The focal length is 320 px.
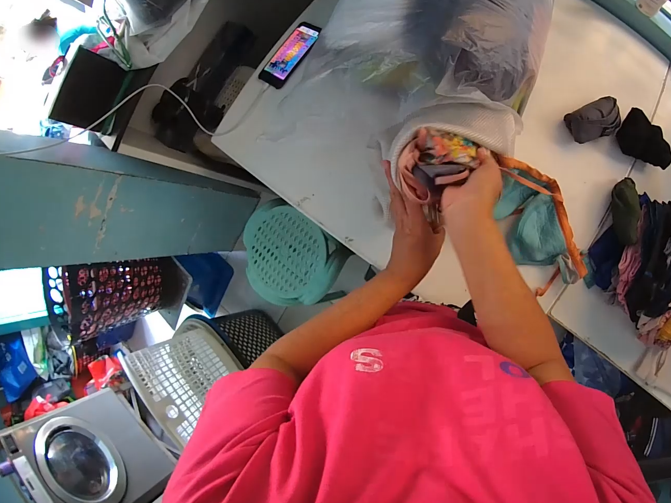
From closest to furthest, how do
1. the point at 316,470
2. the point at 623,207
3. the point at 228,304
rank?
the point at 316,470 < the point at 623,207 < the point at 228,304

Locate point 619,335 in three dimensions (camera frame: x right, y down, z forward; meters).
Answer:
(0.532, 0.173, 0.413)

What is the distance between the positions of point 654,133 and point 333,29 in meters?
0.61

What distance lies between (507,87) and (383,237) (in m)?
0.33

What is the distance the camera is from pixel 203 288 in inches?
66.57

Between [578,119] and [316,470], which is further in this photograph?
[578,119]

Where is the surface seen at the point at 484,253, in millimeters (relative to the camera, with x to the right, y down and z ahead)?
(158, 3, 313)

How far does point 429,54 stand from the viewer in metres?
0.29

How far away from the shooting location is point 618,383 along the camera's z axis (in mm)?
629

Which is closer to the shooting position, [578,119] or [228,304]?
[578,119]

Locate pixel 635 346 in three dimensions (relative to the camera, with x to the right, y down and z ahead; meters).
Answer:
(0.579, 0.204, 0.396)

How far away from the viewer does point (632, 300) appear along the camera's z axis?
360 mm

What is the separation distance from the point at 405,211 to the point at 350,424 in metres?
0.28

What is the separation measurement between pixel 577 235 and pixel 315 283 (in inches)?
27.10

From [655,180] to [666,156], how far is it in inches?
2.39

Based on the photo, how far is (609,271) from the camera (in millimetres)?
408

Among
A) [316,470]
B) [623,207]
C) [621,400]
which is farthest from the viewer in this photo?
[621,400]

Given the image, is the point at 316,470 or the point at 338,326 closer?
the point at 316,470

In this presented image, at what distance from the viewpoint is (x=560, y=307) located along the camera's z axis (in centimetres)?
46.4

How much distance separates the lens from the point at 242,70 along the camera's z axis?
93.3 cm

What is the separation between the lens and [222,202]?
1378 millimetres

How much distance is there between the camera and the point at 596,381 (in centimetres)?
68.7

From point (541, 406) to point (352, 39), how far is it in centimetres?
47.2
